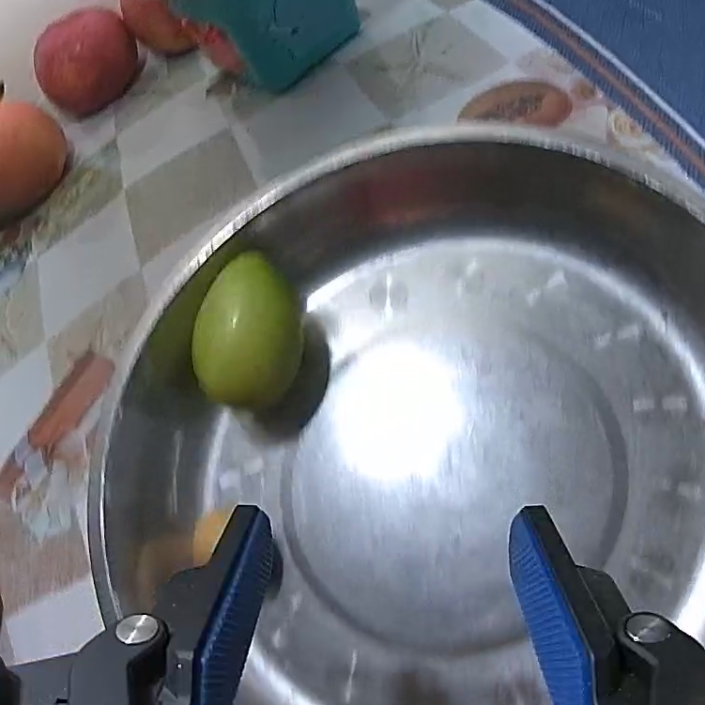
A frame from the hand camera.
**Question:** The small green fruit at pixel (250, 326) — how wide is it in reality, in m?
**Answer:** It measures about 0.037 m.

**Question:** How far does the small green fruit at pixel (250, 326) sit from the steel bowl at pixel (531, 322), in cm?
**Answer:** That's roughly 9.3 cm.

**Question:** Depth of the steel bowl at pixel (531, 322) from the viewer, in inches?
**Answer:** Approximately 7.5 in.

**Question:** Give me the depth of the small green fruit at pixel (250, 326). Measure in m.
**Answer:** Its depth is about 0.180 m.

